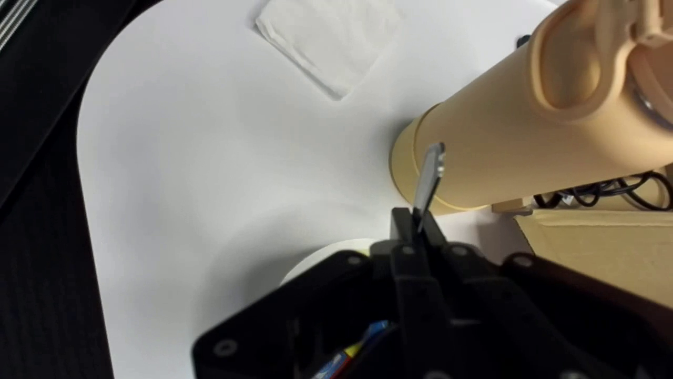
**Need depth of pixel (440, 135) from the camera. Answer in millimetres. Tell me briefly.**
Pixel (440, 135) appears at a camera distance of 278 millimetres.

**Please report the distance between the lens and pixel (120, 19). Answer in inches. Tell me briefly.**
From the lens, pixel (120, 19) is about 12.1 inches away.

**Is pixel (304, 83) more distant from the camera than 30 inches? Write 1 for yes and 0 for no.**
0

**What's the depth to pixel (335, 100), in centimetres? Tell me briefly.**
The distance between the lens and pixel (335, 100) is 35.1 centimetres.

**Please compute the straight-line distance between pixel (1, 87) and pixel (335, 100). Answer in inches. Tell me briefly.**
The distance separating pixel (1, 87) and pixel (335, 100) is roughly 9.8 inches.

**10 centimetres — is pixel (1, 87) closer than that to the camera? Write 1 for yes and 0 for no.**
0

